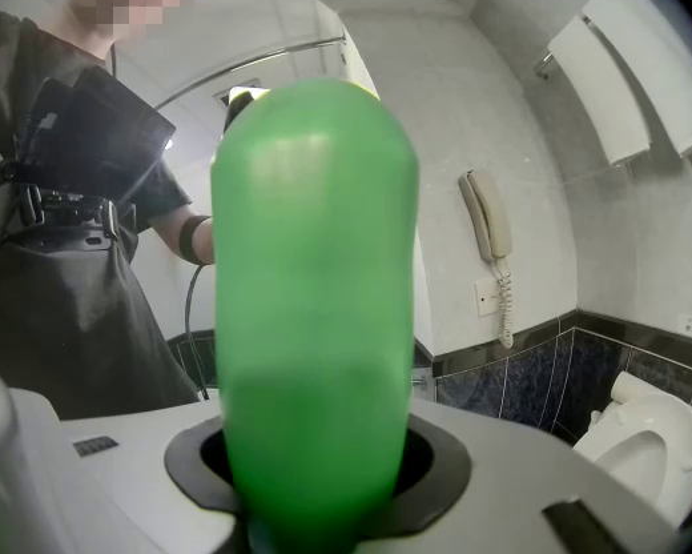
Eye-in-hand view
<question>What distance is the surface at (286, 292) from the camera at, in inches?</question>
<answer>Around 1.8 inches</answer>
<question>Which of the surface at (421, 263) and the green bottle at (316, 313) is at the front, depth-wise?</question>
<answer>The green bottle at (316, 313)</answer>
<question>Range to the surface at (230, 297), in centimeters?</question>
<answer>Around 4.8 centimeters</answer>
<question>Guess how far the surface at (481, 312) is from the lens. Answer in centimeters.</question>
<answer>Around 47.1 centimeters</answer>
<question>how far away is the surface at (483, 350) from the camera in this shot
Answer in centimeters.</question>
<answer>Around 48.2 centimeters</answer>
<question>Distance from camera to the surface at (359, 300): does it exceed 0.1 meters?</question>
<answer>No</answer>
